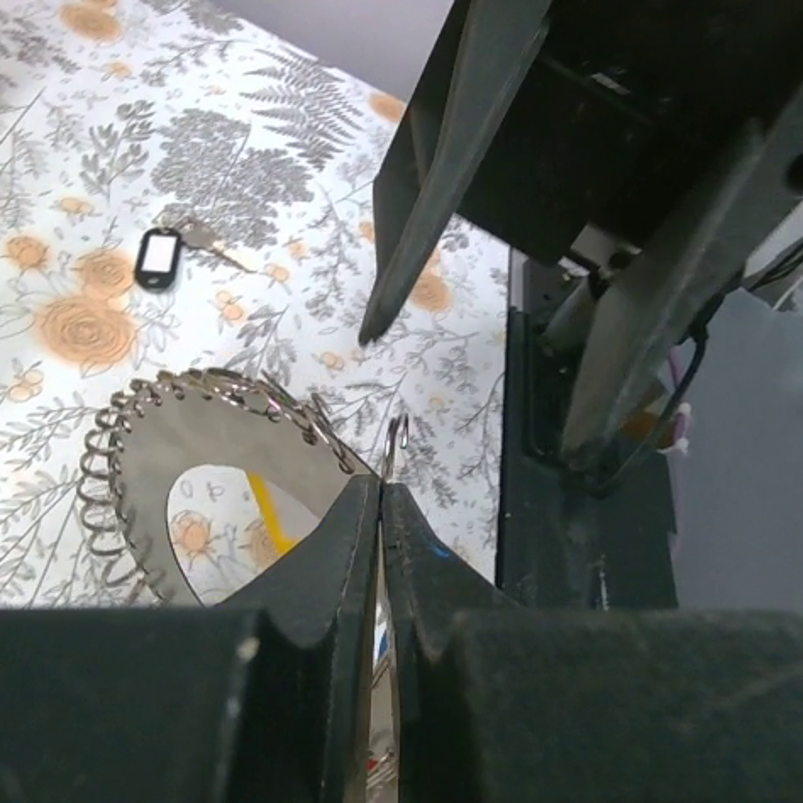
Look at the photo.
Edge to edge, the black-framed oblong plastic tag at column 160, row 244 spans 2.3 centimetres.
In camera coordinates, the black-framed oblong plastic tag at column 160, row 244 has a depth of 37.1 centimetres.
